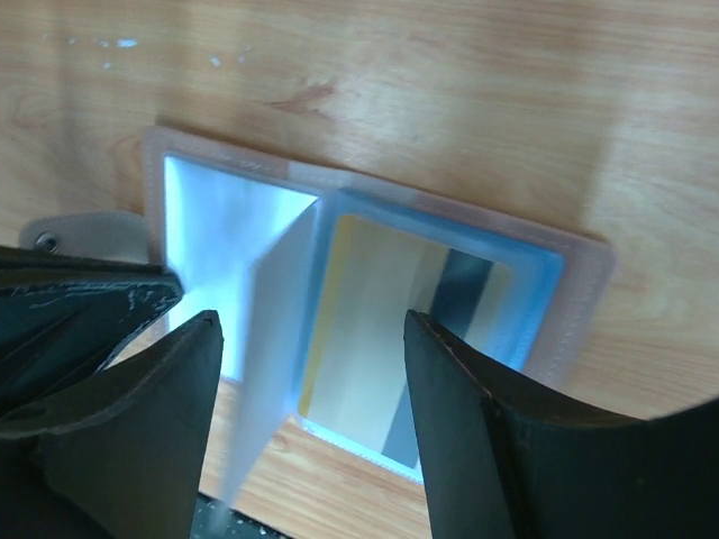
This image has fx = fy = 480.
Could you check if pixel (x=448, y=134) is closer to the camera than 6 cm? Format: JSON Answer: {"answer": false}
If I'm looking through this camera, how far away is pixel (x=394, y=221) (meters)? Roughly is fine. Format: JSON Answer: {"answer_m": 0.16}
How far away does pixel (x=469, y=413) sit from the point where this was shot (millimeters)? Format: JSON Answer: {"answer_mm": 91}
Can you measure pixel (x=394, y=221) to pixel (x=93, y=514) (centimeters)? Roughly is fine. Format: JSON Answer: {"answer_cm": 12}
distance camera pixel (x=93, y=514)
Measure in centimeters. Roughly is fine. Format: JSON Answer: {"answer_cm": 6}
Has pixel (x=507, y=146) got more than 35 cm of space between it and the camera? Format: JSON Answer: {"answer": false}
